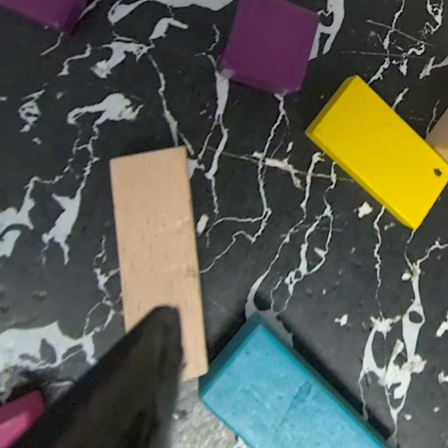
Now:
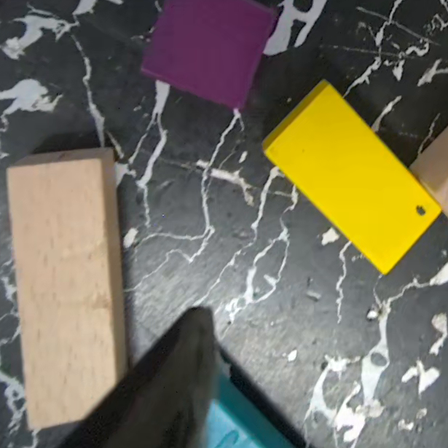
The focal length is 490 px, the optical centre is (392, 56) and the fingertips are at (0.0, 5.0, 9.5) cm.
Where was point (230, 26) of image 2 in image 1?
[287, 27]
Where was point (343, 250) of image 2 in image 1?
[376, 221]
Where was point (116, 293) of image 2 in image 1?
[198, 269]
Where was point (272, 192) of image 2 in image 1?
[315, 174]
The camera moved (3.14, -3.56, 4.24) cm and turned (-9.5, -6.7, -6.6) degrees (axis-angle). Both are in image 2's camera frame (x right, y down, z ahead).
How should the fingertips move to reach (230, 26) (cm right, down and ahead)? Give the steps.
Same point in image 1: (287, 27)
Lens distortion: small
With the camera's turn undone = (287, 27) rotated by (9.5, 6.7, 6.6) degrees = (353, -64)
Disparity in x = 353 − 230 = 123 px
Pixels from centre = 353 − 392 = -39 px
Depth = (focal length × move right − pixels from centre × move ahead) / disparity = (490 × 3.14 − (-39) × 4.24) / 123 = (1538.6 − (-165.36)) / 123 = 1703.96 / 123 = 13.9 cm
Right of the camera = (x − centre x) × depth / focal length = (230 − 392) × 13.9 / 490 = -4.6 cm
Down from the camera = (y − centre y) × depth / focal length = (26 − 56) × 13.9 / 490 = -0.9 cm
From the fingertips = (right, down, depth) − fingertips = (-4.6, -0.9, 13.9) − (0.0, 5.0, 9.5) = (-4.6, -5.9, 4.4) cm
Is that point where the fingertips would close? no
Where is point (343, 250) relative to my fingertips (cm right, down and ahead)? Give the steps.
Same point in image 1: (376, 221)
Lens distortion: small
With the camera's turn undone = (376, 221) rotated by (9.5, 6.7, 6.6) degrees = (419, 135)
Disparity in y = 135 − 250 = -115 px
Pixels from centre = 135 − 56 = 79 px
Depth = (focal length × move down − pixels from centre × move ahead) / disparity = (490 × (-3.56) − 79 × 4.24) / (-115) = (-1744.4 − 334.96) / (-115) = -2079.36 / (-115) = 18.1 cm
Right of the camera ≈ -1.8 cm
Down from the camera ≈ 6.7 cm
From the fingertips = (right, down, depth) − fingertips = (-1.8, 6.7, 18.1) − (0.0, 5.0, 9.5) = (-1.8, 1.7, 8.6) cm
Is that point where the fingertips would close? no
